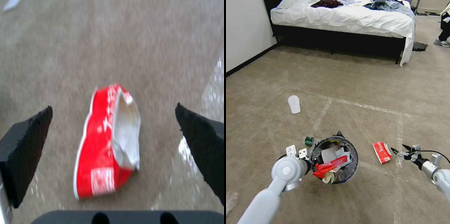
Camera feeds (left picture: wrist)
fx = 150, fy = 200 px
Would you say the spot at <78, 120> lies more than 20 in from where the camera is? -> No
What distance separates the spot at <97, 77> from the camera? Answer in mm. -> About 365 mm
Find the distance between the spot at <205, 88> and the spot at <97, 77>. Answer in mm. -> About 223 mm
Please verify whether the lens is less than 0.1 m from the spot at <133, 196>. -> No
